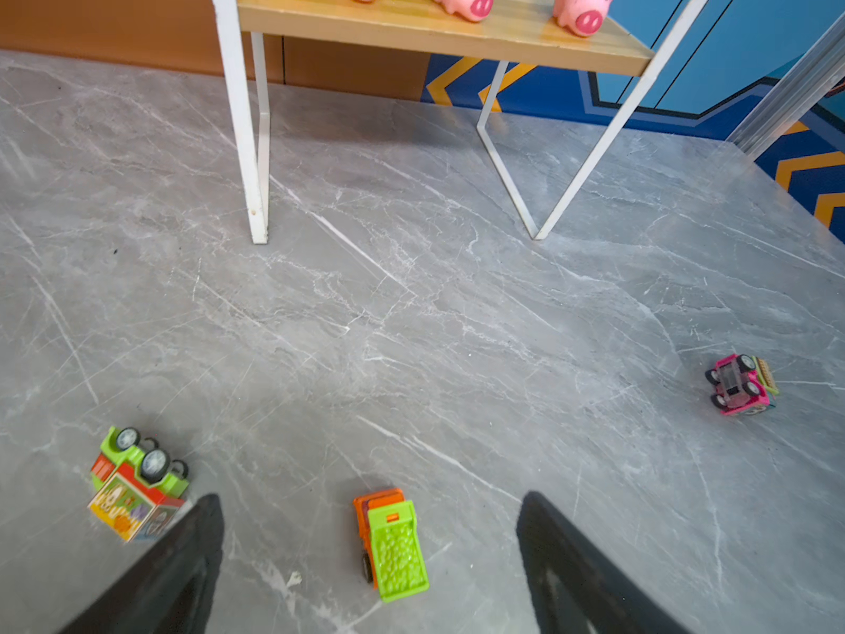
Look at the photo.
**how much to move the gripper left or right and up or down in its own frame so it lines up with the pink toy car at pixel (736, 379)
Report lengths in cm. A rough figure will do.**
30cm right, then 9cm down

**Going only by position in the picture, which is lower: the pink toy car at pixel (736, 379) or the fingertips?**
the fingertips

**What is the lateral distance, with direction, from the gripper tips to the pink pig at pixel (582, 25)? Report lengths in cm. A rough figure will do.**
14cm right

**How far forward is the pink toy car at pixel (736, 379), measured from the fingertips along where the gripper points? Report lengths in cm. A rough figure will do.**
17cm

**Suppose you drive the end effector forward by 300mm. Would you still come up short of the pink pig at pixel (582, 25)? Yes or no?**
no

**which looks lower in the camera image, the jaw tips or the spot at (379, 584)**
the spot at (379, 584)

